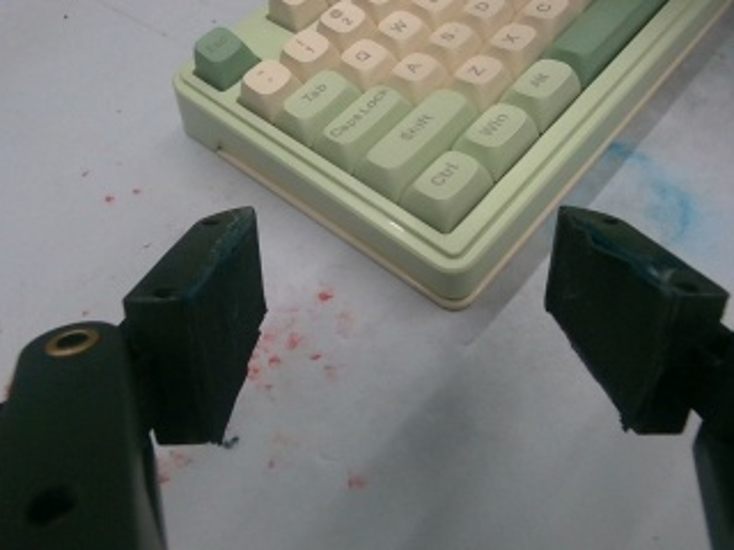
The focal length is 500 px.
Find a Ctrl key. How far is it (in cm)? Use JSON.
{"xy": [450, 189], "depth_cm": 13.8}
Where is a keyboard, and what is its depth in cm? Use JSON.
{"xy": [418, 115], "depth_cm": 15.4}
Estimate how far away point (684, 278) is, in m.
0.076
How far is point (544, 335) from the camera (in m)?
0.142
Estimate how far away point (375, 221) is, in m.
0.147
